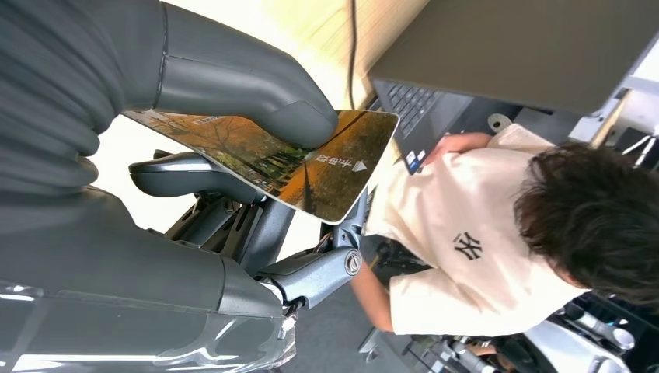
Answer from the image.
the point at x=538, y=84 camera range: 10.7 inches
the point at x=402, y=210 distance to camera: 36.7 inches
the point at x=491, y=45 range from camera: 12.9 inches
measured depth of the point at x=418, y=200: 36.1 inches
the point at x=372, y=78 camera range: 16.7 inches
